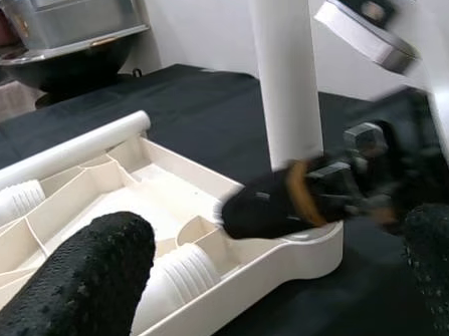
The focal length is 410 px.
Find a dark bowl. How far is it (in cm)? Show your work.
Location: (86, 69)
Edges: (12, 77), (124, 61)
Apparent size = √((124 - 12)² + (77 - 61)²) = 113 px
Actual size ≈ 24.7 cm
Distance from the camera = focal length × actual size / apparent size = 410 × 24.7 / 113 = 89.6 cm
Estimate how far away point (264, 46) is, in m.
0.230
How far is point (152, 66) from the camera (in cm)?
99.8
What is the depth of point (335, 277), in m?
0.274
